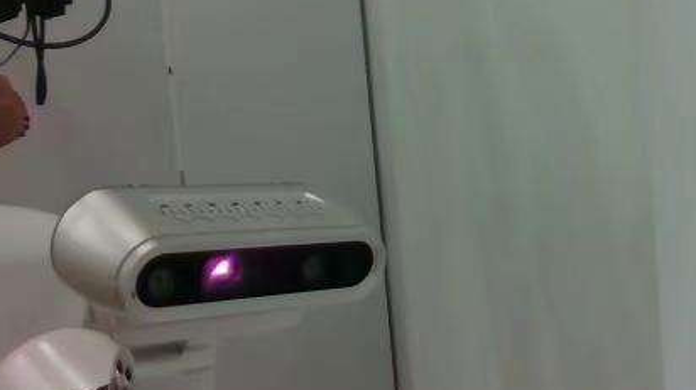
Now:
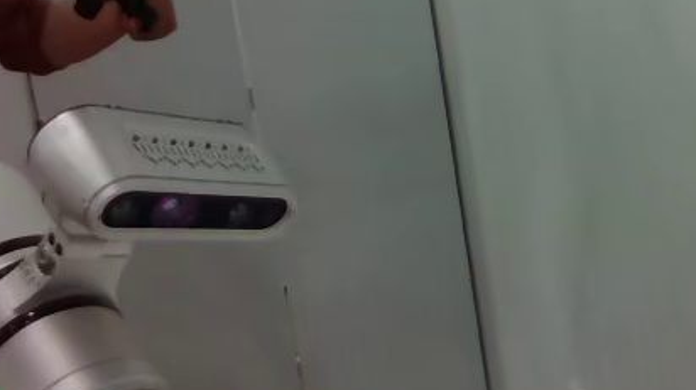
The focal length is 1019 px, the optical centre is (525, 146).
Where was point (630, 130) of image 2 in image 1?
[551, 238]
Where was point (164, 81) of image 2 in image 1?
[95, 160]
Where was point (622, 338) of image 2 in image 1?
out of view
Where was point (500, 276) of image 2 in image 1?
[422, 370]
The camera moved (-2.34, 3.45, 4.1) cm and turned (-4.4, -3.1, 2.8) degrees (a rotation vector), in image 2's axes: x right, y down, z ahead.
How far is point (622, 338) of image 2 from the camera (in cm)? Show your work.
In image 1: out of view, so can't triangulate
Estimated depth ≈ 150.3 cm
